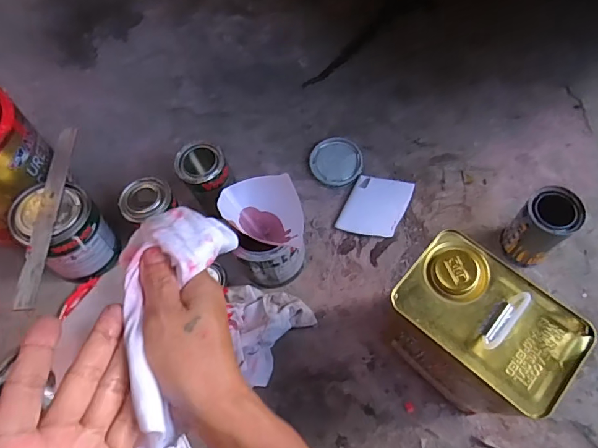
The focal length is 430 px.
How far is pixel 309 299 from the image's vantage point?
2.220 ft

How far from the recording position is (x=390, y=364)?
24.84 inches

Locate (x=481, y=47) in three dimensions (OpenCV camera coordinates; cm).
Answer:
(34.2, -33.1, 77.9)

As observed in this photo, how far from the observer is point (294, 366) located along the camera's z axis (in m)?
0.634

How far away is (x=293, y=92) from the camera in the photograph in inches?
32.15

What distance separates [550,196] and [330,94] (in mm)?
425

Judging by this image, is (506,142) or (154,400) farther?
(506,142)

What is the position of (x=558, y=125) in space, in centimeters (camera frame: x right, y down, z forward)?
(46.1, -17.6, 73.4)

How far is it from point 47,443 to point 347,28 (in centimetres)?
81.5

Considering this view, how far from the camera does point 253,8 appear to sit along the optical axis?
906mm

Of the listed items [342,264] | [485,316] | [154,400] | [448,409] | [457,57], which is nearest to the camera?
[154,400]

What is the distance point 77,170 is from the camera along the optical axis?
0.792m

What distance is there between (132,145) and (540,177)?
2.355 ft

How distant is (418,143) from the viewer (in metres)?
0.754

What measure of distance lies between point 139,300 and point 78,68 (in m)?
0.742

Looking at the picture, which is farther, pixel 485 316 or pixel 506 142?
pixel 506 142

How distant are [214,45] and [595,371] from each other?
859 millimetres

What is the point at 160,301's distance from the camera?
1.013 ft

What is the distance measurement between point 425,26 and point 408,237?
0.428 m

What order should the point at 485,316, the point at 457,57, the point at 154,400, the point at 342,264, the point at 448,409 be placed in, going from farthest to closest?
the point at 457,57, the point at 342,264, the point at 448,409, the point at 485,316, the point at 154,400

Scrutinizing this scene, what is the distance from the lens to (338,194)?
733mm

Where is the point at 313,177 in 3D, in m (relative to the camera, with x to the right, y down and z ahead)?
(0.027, -0.081, 0.750)

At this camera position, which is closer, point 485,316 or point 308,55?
point 485,316
